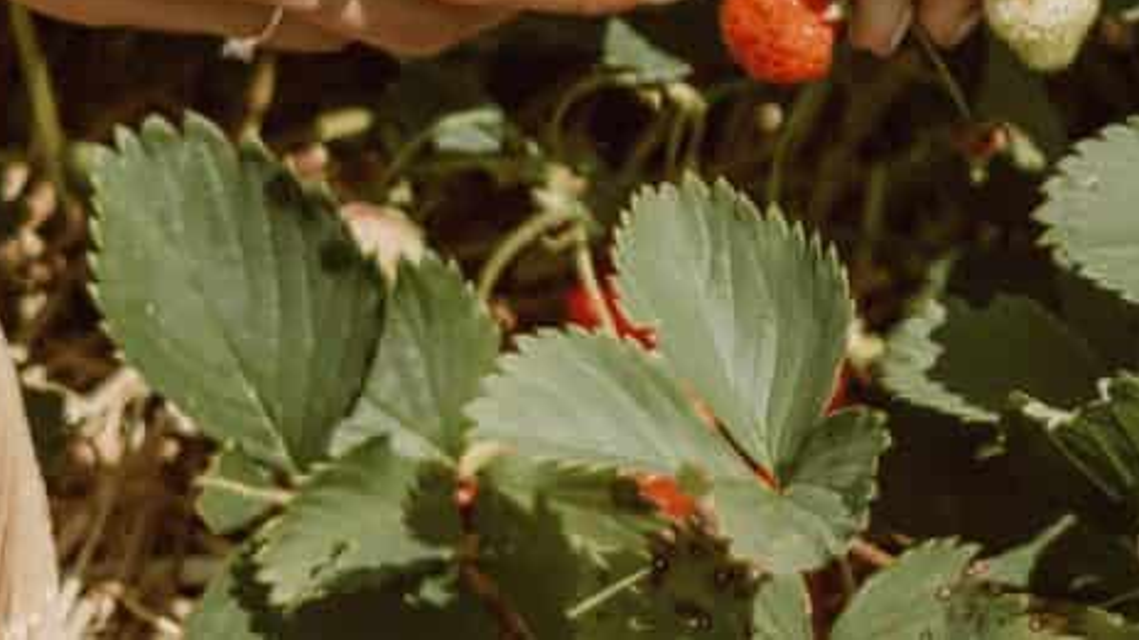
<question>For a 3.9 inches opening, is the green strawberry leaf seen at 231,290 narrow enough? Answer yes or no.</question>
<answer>Yes</answer>
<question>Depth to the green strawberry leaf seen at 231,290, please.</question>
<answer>Approx. 26.6 inches</answer>
